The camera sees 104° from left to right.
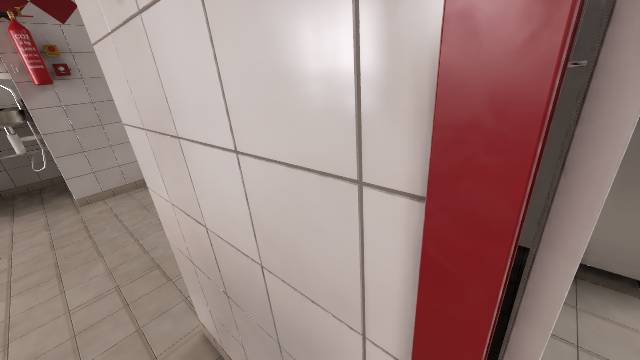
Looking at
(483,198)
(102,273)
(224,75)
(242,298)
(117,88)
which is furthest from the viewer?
(102,273)

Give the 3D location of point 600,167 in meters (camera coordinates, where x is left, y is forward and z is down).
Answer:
(-0.282, 0.255, -0.013)

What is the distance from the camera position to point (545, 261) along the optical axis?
31.7cm

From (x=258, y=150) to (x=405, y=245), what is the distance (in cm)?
19.8

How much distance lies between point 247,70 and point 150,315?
1368mm

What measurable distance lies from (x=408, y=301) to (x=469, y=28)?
0.707 ft

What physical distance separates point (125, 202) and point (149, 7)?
2.565m

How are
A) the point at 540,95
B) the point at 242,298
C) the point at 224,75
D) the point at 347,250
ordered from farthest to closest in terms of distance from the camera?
the point at 242,298 → the point at 224,75 → the point at 347,250 → the point at 540,95

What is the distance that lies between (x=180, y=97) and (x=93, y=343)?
4.208ft

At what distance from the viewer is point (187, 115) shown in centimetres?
41.2

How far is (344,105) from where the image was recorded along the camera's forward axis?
0.671 feet

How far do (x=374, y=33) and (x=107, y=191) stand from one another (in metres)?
3.116

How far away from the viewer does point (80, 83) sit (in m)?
2.176

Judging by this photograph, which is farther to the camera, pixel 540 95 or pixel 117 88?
pixel 117 88

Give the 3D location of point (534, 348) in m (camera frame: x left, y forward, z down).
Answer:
(-0.307, 0.363, 0.241)

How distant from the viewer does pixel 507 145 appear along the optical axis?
0.132m

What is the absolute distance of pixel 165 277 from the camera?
4.587 ft

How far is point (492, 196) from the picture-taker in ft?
0.476

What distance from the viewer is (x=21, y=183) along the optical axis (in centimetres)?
279.6

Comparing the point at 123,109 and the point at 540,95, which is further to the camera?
the point at 123,109

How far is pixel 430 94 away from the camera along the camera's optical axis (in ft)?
0.522

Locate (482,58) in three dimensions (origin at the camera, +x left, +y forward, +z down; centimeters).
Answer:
(-8.1, 12.6, -6.0)
